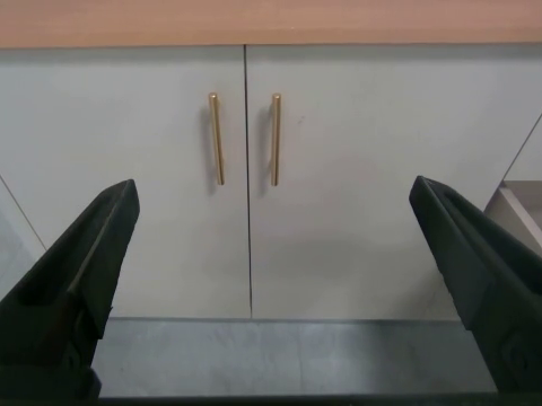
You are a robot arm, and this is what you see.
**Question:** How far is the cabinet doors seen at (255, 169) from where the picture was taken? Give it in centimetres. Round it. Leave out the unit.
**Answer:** 58

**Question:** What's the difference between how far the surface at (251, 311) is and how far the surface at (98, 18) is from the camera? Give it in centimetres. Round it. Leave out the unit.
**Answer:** 45

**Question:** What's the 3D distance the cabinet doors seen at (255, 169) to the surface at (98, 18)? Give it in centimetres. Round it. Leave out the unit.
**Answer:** 29

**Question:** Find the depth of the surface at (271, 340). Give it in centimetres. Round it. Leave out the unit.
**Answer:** 100

